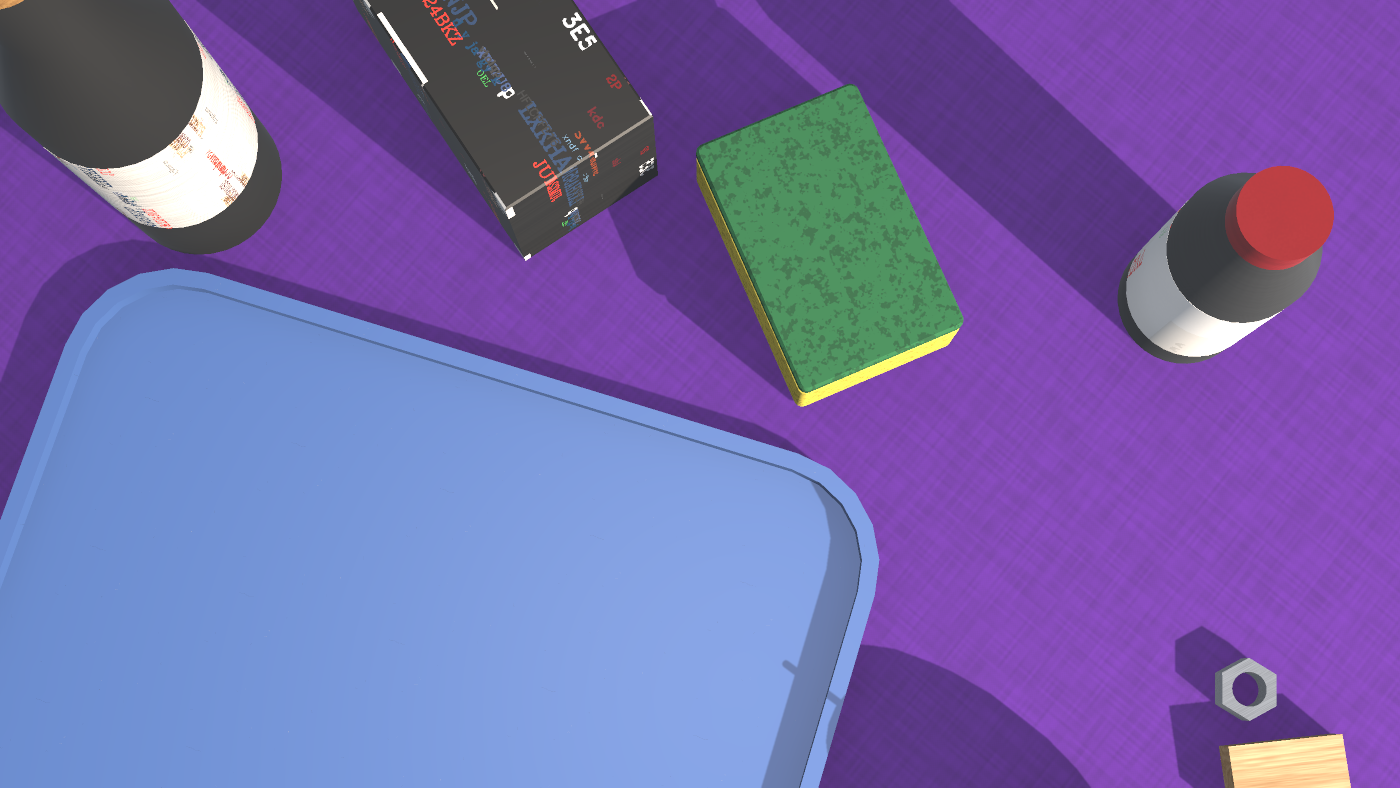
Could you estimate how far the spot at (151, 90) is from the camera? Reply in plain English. Looks like 57.2 cm.
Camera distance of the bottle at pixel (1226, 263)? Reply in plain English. It's about 60.4 cm away.
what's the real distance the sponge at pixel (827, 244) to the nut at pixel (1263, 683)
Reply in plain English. My estimate is 22.1 cm.
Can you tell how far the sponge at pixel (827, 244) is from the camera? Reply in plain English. 67.4 cm, roughly.
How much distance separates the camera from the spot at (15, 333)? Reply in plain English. Depth: 70.8 cm.
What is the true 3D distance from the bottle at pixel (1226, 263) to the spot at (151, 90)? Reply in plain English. It's about 33.7 cm.
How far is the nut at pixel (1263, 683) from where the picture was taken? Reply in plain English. Approximately 67.9 cm.
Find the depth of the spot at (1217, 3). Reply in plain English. 72.8 cm.
